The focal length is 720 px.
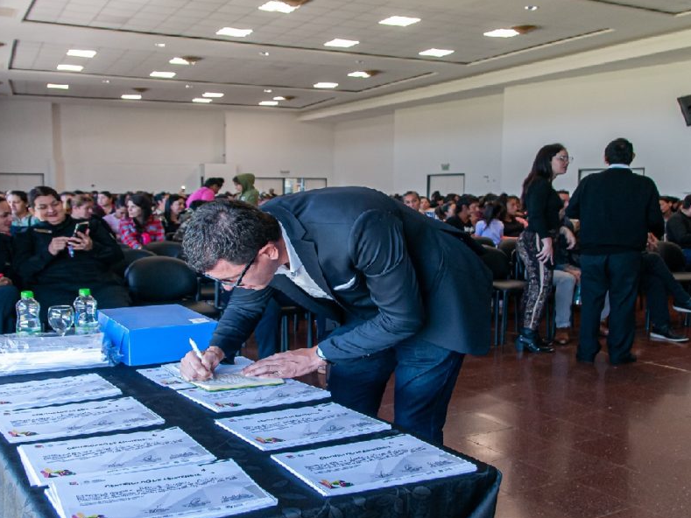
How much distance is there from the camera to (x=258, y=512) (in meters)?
1.14

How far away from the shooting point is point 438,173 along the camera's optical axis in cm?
1824

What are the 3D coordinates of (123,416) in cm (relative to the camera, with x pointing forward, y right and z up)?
(159, -49, -35)

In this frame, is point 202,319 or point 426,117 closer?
point 202,319

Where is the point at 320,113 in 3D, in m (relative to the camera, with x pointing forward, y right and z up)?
(21.25, -0.73, 4.27)

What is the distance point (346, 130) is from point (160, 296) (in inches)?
743

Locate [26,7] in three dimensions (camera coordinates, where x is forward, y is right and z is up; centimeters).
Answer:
(961, -429, 339)

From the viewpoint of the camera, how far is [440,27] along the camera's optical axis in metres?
11.0

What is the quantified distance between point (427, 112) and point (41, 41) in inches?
384

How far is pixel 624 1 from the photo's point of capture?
31.0ft

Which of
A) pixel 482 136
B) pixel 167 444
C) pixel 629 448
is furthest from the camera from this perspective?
pixel 482 136

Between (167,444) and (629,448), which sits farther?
(629,448)

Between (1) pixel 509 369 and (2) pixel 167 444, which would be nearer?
(2) pixel 167 444

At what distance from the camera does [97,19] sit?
10.4 meters

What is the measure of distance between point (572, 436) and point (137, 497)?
2.86 metres

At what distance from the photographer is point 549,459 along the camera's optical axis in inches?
128

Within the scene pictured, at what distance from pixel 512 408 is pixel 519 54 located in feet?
33.5

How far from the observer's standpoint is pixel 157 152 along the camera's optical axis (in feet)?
69.3

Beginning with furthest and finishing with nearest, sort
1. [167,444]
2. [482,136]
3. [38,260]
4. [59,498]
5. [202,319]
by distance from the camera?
[482,136] > [38,260] > [202,319] > [167,444] > [59,498]

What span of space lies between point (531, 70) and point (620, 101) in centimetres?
175

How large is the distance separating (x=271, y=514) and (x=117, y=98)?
19.5 meters

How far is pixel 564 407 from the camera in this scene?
407cm

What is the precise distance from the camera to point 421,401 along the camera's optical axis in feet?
6.52
